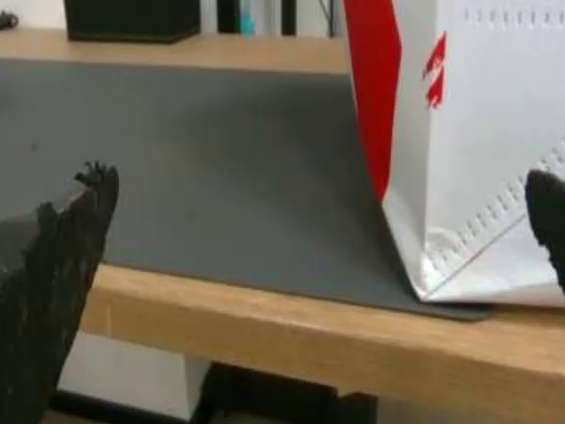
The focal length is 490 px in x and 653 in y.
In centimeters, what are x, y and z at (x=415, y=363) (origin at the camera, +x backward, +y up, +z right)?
(-24.3, -5.6, 6.5)

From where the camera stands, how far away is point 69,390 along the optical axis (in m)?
1.303

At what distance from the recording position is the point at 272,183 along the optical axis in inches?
14.57

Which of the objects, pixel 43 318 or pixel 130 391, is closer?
pixel 43 318

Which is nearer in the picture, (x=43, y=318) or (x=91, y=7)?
(x=43, y=318)

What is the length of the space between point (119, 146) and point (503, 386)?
33.5 centimetres

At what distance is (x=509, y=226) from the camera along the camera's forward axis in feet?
0.770

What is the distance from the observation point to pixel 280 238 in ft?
1.014

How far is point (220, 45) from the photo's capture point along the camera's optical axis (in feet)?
2.595

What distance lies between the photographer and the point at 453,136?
0.228 m

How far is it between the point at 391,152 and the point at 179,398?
3.498ft

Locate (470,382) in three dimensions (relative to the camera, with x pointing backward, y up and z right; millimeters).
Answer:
(-239, -62, 91)

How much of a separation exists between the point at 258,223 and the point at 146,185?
0.099m

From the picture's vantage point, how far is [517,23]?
209 millimetres

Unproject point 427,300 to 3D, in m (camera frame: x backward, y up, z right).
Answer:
(-0.259, -0.035, 0.076)

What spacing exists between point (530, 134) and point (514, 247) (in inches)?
1.67

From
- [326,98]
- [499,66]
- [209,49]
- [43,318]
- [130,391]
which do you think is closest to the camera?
[43,318]

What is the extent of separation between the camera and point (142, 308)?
276 millimetres

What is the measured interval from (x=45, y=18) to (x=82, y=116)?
60.0cm

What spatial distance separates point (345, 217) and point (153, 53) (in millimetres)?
518

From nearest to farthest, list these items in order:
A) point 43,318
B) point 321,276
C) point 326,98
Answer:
point 43,318, point 321,276, point 326,98

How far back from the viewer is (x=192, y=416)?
122.2 cm
